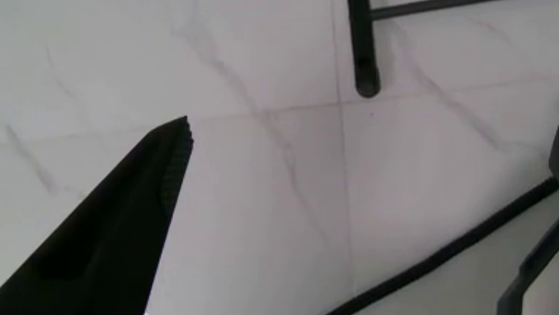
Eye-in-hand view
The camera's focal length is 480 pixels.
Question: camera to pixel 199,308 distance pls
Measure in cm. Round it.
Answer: 82cm

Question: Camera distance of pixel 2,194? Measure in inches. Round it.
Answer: 38in

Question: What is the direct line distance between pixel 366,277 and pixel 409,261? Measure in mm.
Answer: 71mm

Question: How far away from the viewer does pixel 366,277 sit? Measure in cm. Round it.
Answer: 74cm

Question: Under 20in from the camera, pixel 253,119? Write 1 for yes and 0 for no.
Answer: 0

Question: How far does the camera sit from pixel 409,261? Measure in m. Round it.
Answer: 0.73m

